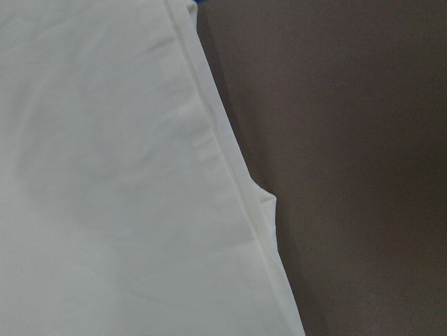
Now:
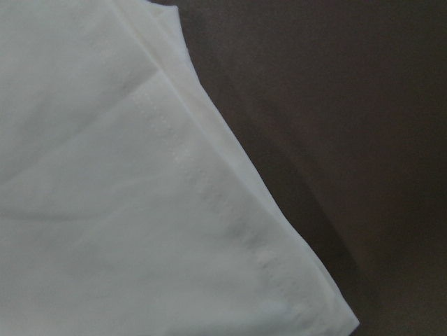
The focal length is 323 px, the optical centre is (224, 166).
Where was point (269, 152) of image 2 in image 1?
[308, 299]
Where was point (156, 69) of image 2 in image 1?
[252, 233]
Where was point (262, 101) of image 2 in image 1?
[312, 267]
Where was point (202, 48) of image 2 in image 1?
[283, 224]
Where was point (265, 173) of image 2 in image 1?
[301, 311]
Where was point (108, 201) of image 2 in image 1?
[204, 304]
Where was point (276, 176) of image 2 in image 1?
[307, 314]
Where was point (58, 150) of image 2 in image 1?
[181, 267]
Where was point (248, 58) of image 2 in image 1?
[310, 238]
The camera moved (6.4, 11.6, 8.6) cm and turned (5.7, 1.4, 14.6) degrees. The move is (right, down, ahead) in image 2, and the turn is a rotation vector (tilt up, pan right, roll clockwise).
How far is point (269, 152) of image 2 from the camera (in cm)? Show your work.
In image 1: (308, 299)
Lens distortion: small
Without the rotation = (308, 299) rotated by (-5.7, -1.4, -14.6) degrees = (339, 311)
Shift in y = 311 - 152 = 159 px
Pixels from centre = 311 - 166 = 145 px
Depth = (focal length * move down - pixels from centre * move ahead) / shift = (323 * 11.6 - 145 * 8.6) / 159 = (3746.8 - 1247) / 159 = 2499.8 / 159 = 15.7 cm
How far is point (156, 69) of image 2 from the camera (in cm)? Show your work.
In image 1: (252, 233)
Lens distortion: small
Without the rotation = (252, 233) rotated by (-5.7, -1.4, -14.6) degrees = (265, 258)
Shift in y = 258 - 69 = 189 px
Pixels from centre = 258 - 166 = 92 px
Depth = (focal length * move down - pixels from centre * move ahead) / shift = (323 * 11.6 - 92 * 8.6) / 189 = (3746.8 - 791.2) / 189 = 2955.6 / 189 = 15.6 cm
